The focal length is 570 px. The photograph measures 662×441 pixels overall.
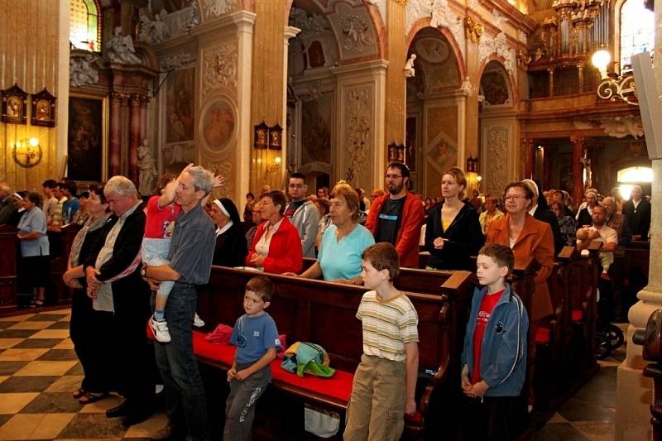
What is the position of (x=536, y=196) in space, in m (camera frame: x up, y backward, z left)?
(0.22, -5.11, -1.86)

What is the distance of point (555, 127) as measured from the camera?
74.8 ft

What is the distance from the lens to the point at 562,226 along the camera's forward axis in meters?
6.79

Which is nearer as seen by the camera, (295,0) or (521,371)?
(521,371)

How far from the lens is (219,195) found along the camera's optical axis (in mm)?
12305

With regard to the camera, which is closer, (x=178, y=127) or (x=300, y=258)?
(x=300, y=258)

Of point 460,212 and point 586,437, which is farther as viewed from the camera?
point 460,212

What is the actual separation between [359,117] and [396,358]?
13419 millimetres

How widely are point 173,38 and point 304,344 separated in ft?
44.3

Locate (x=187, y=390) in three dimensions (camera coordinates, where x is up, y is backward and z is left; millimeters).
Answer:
(-1067, -3562, 903)

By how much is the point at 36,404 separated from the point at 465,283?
3.52m

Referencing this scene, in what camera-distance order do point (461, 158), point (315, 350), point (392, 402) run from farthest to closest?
point (461, 158) → point (315, 350) → point (392, 402)

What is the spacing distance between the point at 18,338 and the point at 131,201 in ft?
11.0

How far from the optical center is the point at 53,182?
9.61 metres

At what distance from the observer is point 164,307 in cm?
351

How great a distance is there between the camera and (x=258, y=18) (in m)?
12.0

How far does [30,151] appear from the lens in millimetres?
9695

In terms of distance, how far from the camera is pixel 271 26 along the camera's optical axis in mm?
12195

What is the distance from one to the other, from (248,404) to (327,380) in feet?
1.68

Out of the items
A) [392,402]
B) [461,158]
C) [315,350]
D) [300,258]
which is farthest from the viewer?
[461,158]

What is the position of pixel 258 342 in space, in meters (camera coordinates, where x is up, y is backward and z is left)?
(-0.72, -3.37, 0.43)

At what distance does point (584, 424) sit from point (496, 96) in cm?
2124

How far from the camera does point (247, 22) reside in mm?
11797
